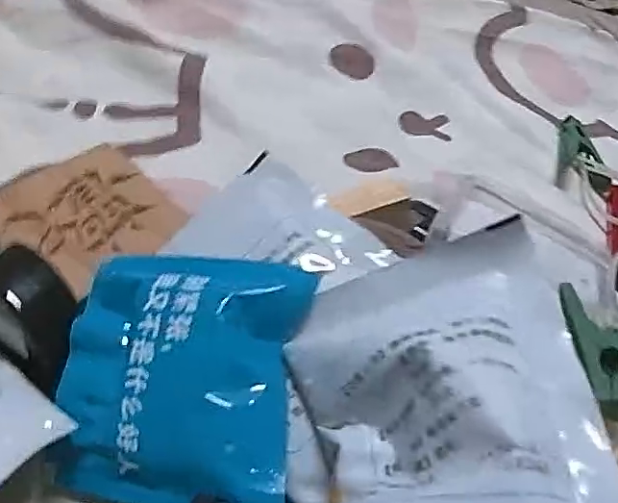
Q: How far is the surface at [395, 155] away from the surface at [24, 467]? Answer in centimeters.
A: 20.6 cm
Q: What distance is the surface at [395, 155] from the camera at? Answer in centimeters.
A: 27.2 cm
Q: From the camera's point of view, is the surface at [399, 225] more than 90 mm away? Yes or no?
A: yes
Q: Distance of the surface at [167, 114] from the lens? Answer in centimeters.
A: 27.9 cm
